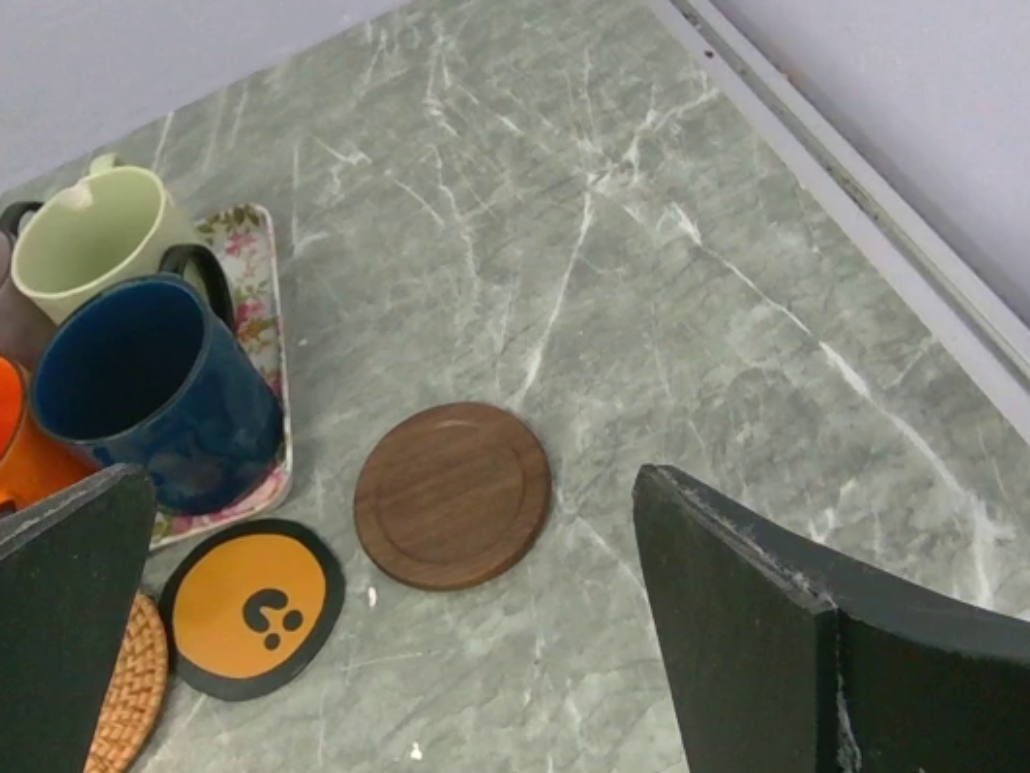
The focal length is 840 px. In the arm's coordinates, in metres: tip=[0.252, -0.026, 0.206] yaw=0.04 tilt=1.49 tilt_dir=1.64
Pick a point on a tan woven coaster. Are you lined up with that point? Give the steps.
Tan woven coaster: pixel (138, 688)
Spot straight below the gripper: (585, 733)
Gap right in the image: about -0.191 m
Gap up in the image: about 0.029 m
Image right, in the arm's axes = (cos(yaw), sin(yaw)) = (cos(0.04), sin(0.04)) = (0.999, 0.040)
Image up, in the arm's axes = (-sin(yaw), cos(yaw)) = (-0.040, 0.999)
Move = gap right * image right + gap up * image up = -0.191 * (0.999, 0.040) + 0.029 * (-0.040, 0.999) = (-0.192, 0.021) m
Goal = tip + move = (0.252, -0.026) + (-0.192, 0.021) = (0.060, -0.005) m
Length of the move = sqrt((-0.192)^2 + 0.021^2) = 0.193 m
Lined up (within 0.02 m)? 0.193 >= 0.02, so no
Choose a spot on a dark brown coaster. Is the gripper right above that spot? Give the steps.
Dark brown coaster: pixel (452, 506)
Spot straight below the gripper: (585, 733)
Gap right in the image: about -0.047 m
Gap up in the image: about 0.096 m
Image right, in the arm's axes = (cos(yaw), sin(yaw)) = (cos(0.04), sin(0.04)) = (0.999, 0.040)
Image up, in the arm's axes = (-sin(yaw), cos(yaw)) = (-0.040, 0.999)
Move = gap right * image right + gap up * image up = -0.047 * (0.999, 0.040) + 0.096 * (-0.040, 0.999) = (-0.051, 0.094) m
Goal = tip + move = (0.252, -0.026) + (-0.051, 0.094) = (0.201, 0.068) m
Length of the move = sqrt((-0.051)^2 + 0.094^2) = 0.107 m
Lined up (within 0.02 m)? 0.107 >= 0.02, so no
